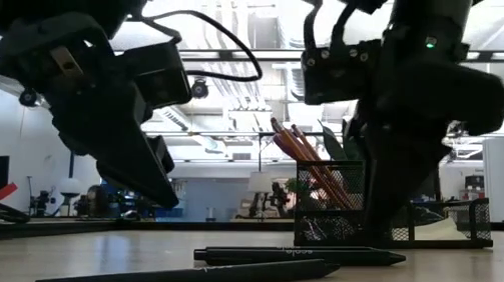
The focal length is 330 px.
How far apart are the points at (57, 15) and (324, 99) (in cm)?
17.9
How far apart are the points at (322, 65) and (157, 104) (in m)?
0.178
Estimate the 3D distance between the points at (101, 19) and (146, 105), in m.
0.112
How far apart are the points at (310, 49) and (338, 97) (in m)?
0.051
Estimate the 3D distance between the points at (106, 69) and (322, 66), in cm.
15.4
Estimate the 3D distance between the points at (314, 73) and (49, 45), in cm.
16.0
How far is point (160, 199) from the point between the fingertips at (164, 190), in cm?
1.4
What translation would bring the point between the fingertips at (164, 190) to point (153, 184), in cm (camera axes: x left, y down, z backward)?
0.1, -0.5, 1.6
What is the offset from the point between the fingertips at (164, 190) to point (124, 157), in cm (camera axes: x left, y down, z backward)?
2.1, -2.4, 1.7
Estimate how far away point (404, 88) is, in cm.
15.9
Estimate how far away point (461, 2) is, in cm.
22.6
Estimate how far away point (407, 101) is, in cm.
15.9
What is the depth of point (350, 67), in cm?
21.1
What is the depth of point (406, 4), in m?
0.232
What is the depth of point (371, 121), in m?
0.269
